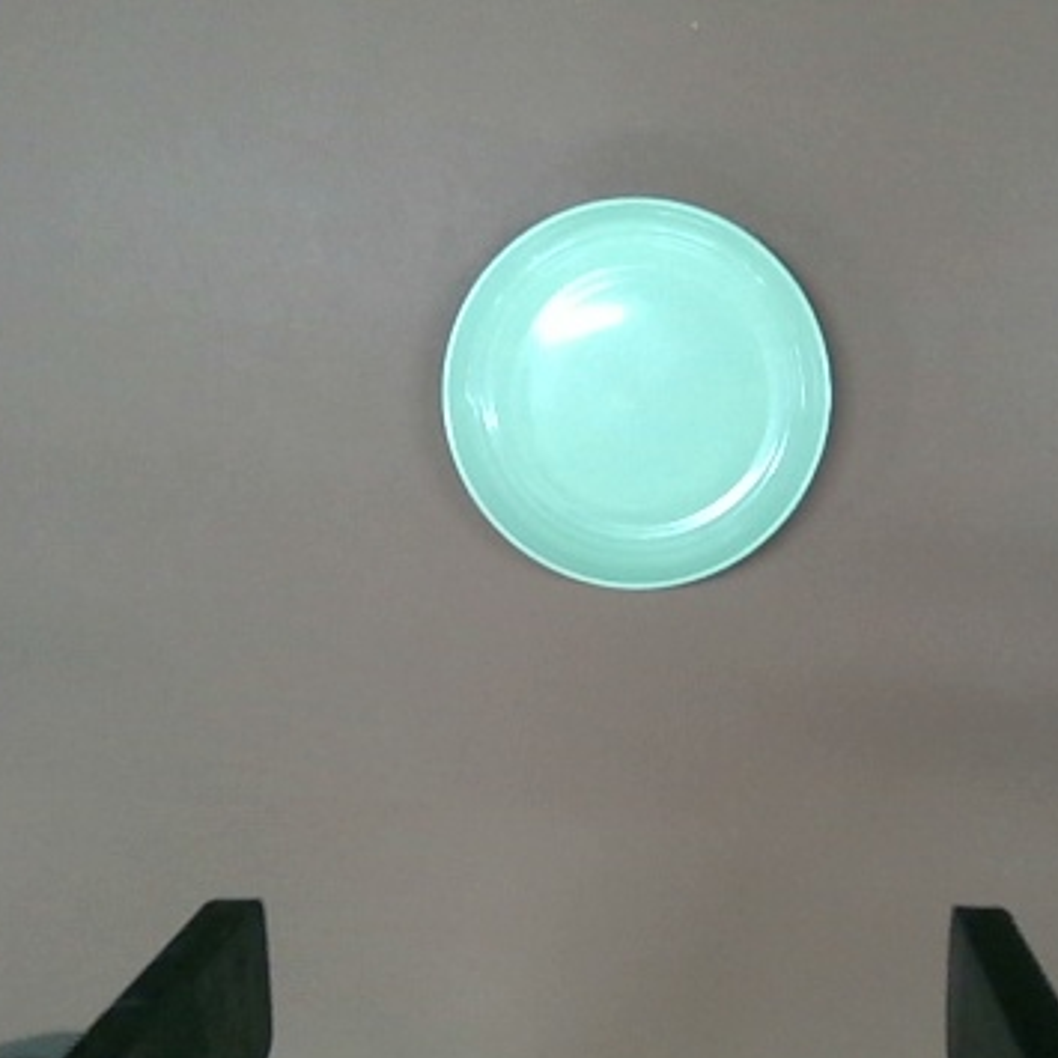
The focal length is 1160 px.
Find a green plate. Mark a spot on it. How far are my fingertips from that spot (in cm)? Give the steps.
Where the fingertips would meet: pixel (607, 971), depth ≈ 16.4 cm
Green plate: pixel (633, 359), depth ≈ 61.1 cm
Forward = object depth − fingertip depth = 61.1 − 16.4 = 44.7 cm
Right of the fingertips ≈ -1.4 cm
Down from the fingertips ≈ -15.5 cm
Straight-line distance = √(forward² + right² + down²) = √(44.7² + (-1.4)² + (-15.5)²) = 47.3 cm
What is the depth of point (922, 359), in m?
0.607
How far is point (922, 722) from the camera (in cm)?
63.5
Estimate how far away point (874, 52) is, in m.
0.587
